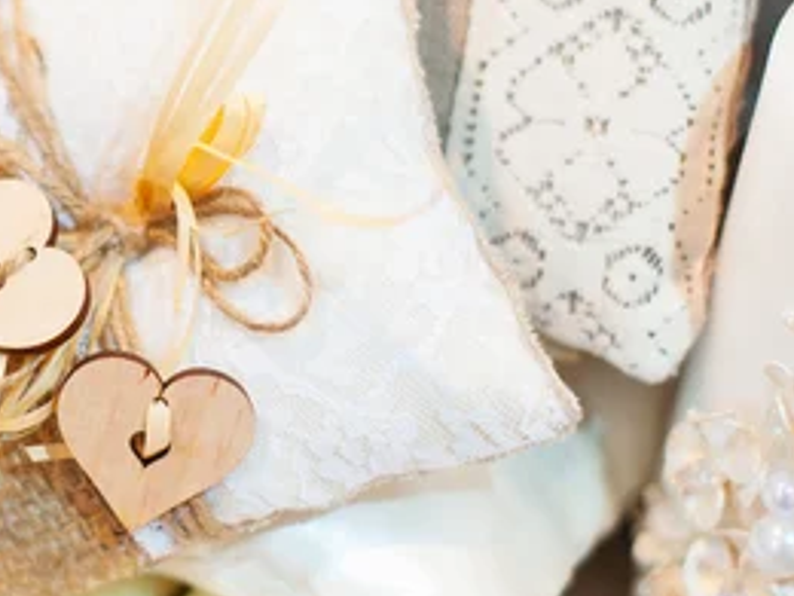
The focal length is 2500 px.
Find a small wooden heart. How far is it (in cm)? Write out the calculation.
Position in the image: (135, 417)
Edge pixels: (59, 420), (248, 444)
Span in pixels = sqrt((248 - 59)**2 + (444 - 420)**2) = 191 px
Physical span ~ 3.5 cm
Depth = focal length * physical span / span in pixels = 2500 * 3.5 / 191 = 45.8 cm
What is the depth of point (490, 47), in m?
0.495
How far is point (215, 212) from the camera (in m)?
0.467
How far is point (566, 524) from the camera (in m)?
0.514
